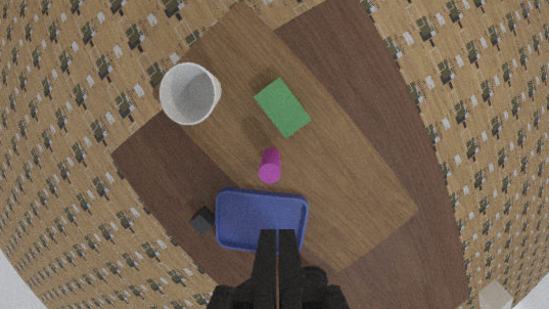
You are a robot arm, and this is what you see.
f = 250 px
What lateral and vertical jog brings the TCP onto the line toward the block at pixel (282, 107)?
right by 8mm and up by 41mm
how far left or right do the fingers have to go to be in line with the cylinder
left by 11mm
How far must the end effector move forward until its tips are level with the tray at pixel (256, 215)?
315mm
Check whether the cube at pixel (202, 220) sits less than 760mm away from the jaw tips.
yep
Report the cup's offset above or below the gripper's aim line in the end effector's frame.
up by 66mm
